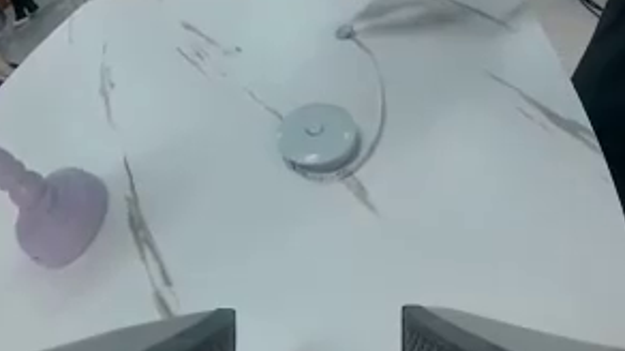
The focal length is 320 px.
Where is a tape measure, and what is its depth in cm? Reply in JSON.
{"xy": [317, 138], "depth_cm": 21.2}
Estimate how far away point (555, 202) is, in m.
0.159
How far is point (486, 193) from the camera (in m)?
0.171
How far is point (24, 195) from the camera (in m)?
0.162
